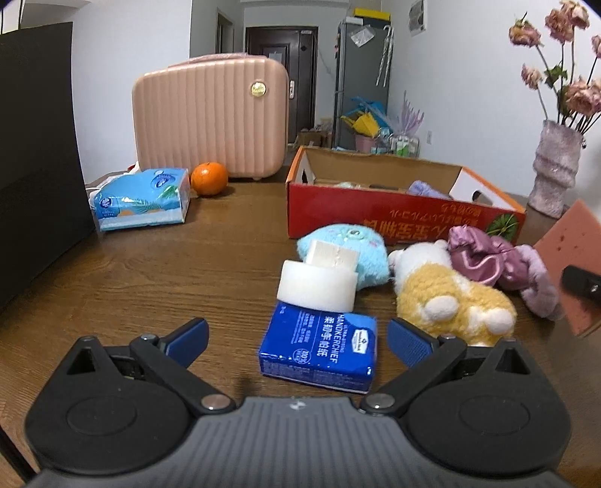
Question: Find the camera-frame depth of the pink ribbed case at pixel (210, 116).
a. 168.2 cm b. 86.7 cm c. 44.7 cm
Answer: c

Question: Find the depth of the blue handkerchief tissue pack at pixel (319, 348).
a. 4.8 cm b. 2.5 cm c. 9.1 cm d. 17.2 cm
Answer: d

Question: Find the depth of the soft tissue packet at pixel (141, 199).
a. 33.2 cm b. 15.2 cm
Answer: a

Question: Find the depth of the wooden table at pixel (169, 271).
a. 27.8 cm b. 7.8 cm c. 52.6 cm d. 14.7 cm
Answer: a

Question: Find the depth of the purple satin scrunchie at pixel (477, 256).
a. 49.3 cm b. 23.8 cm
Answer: b

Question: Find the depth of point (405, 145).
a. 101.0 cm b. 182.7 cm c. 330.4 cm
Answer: b

